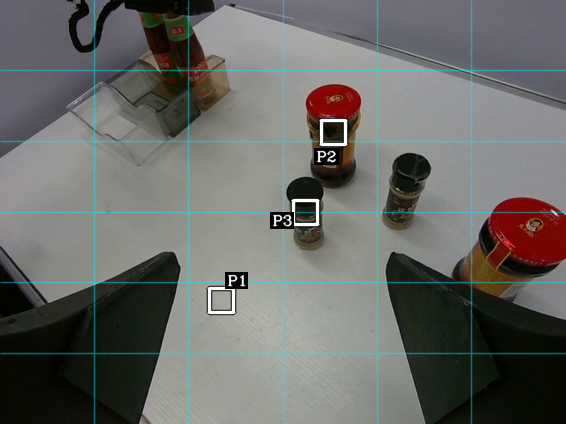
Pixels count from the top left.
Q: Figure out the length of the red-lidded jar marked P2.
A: 5.5 inches
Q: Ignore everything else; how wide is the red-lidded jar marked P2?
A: 2.2 inches
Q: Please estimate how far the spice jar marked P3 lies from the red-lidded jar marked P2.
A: 4.2 inches
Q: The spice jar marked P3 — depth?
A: 15.0 inches
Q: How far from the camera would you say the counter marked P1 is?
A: 16.8 inches
